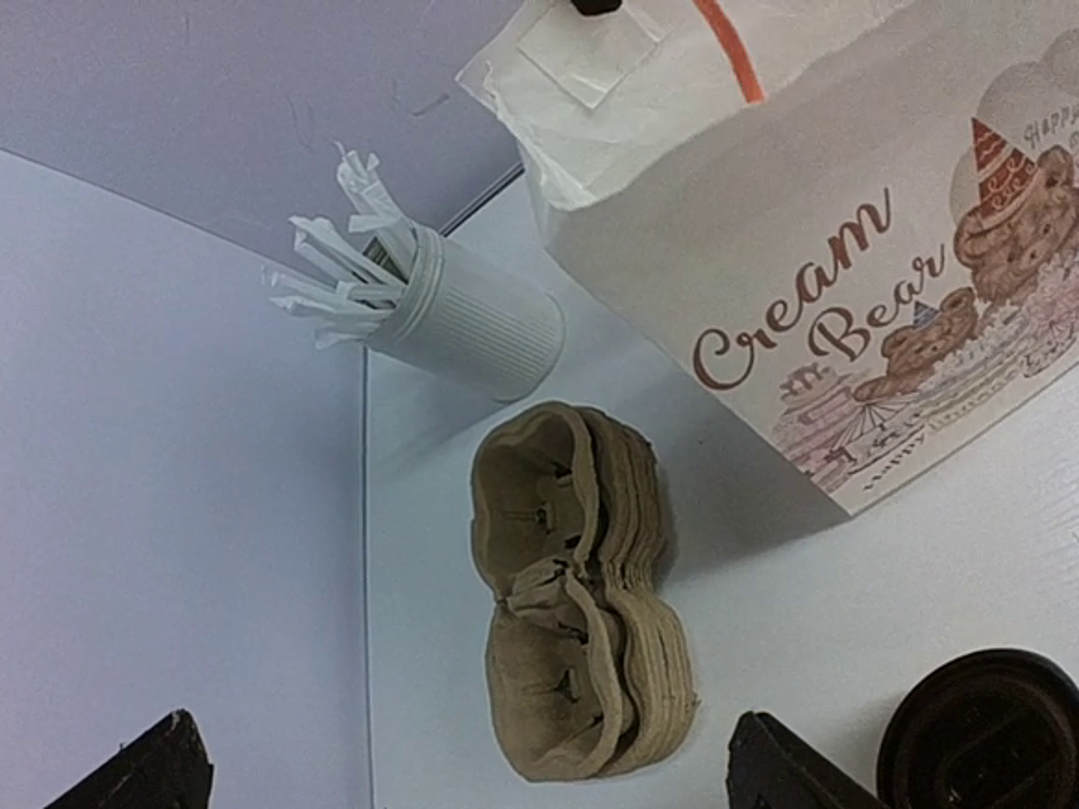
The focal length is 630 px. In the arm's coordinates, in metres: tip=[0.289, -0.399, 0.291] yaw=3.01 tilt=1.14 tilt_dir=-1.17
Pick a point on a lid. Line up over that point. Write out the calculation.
Lid: pixel (981, 748)
Going straight down, the gripper lands at: (881, 694)
Gap right in the picture: about 0.060 m
Gap up in the picture: about -0.026 m
Picture right, in the arm's axes = (cos(yaw), sin(yaw)) = (cos(3.01), sin(3.01)) = (-0.991, 0.131)
Picture up, in the arm's axes = (-sin(yaw), cos(yaw)) = (-0.131, -0.991)
Move = gap right * picture right + gap up * picture up = 0.060 * (-0.991, 0.131) + (-0.026) * (-0.131, -0.991) = (-0.056, 0.034) m
Goal = tip + move = (0.289, -0.399) + (-0.056, 0.034) = (0.233, -0.365) m
Distance to move = sqrt((-0.056)^2 + 0.034^2) = 0.066 m
Lined up before the move (within 0.02 m)? 0.066 >= 0.02, so no
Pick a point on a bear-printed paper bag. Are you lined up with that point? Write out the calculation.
Bear-printed paper bag: pixel (850, 248)
Going straight down, the gripper lands at: (881, 694)
Gap right in the picture: about 0.067 m, after correcting for the viewing angle (in raw pixels, the point is left of the landing spot)
Gap up in the picture: about 0.118 m
Picture right, in the arm's axes = (cos(yaw), sin(yaw)) = (cos(3.01), sin(3.01)) = (-0.991, 0.131)
Picture up, in the arm's axes = (-sin(yaw), cos(yaw)) = (-0.131, -0.991)
Move = gap right * picture right + gap up * picture up = 0.067 * (-0.991, 0.131) + 0.118 * (-0.131, -0.991) = (-0.082, -0.108) m
Goal = tip + move = (0.289, -0.399) + (-0.082, -0.108) = (0.207, -0.507) m
Distance to move = sqrt((-0.082)^2 + (-0.108)^2) = 0.136 m
Lined up (within 0.02 m)? 0.136 >= 0.02, so no
